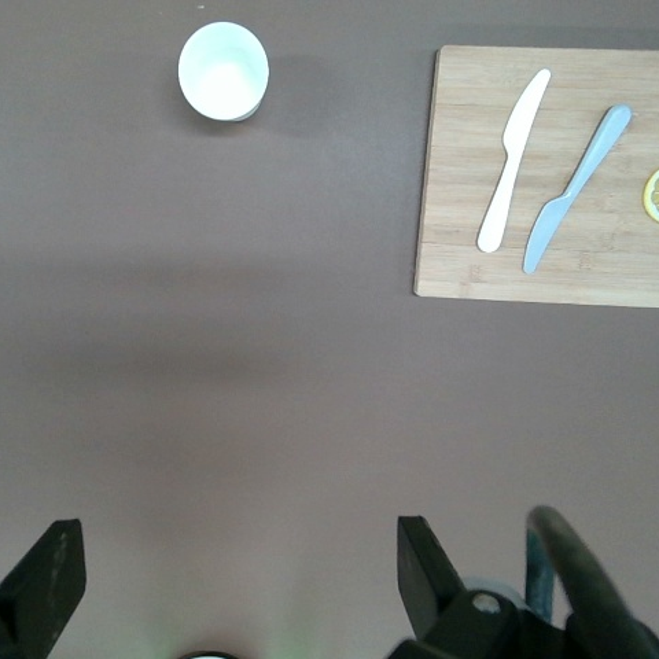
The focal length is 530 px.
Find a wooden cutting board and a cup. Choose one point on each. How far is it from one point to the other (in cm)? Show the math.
Wooden cutting board: at (608, 254), depth: about 53.2 cm
Cup: at (224, 65), depth: about 51.1 cm
Difference in the image plane: about 42.6 cm
Depth difference = 53.2 - 51.1 = 2.1 cm
Total distance = sqrt(difference in the image plane^2 + depth difference^2) = sqrt(42.6^2 + 2.1^2) = 42.7 cm
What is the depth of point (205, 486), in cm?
62.3
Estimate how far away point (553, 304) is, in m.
0.55
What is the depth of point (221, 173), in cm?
54.1
